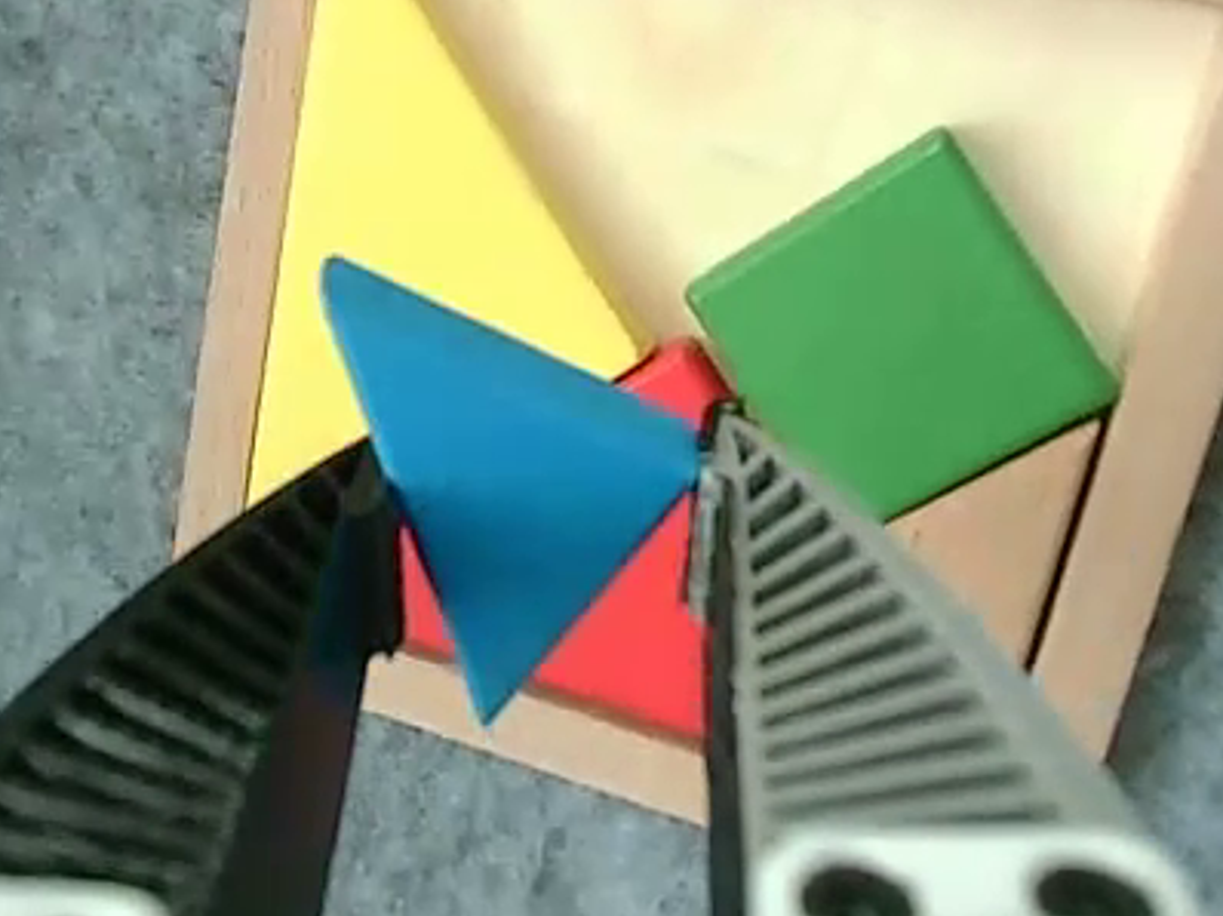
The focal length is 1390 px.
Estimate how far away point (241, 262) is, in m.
0.18
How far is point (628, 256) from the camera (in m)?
0.17
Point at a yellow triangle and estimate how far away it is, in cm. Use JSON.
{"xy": [413, 192], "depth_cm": 17.4}
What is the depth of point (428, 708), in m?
0.19
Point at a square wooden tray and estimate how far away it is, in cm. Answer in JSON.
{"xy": [1138, 102], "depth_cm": 15.4}
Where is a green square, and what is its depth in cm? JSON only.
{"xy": [892, 330], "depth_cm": 15.9}
